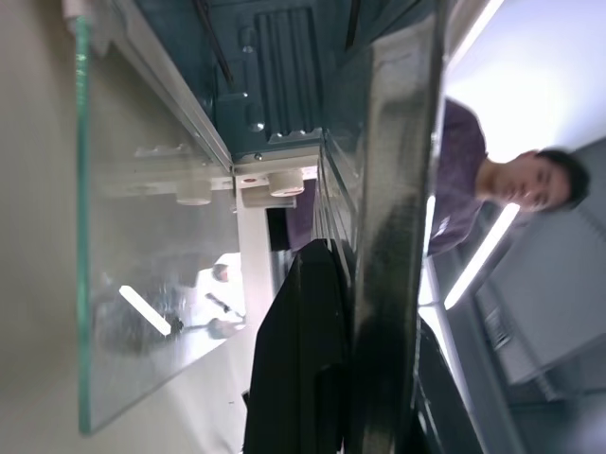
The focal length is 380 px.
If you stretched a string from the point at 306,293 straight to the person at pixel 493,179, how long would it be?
Around 40.2 inches, point to point.
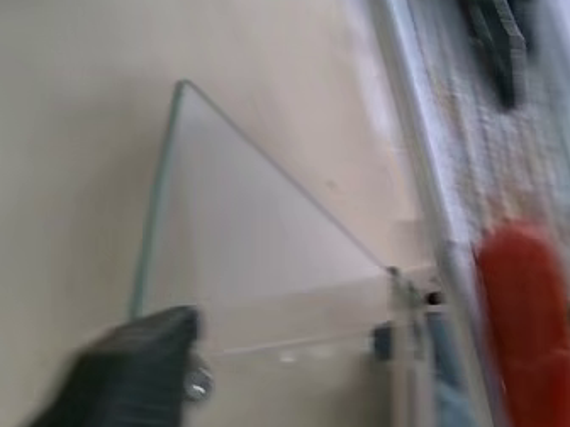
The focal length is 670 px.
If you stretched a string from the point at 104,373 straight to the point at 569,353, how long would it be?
Around 2.5 inches, point to point.
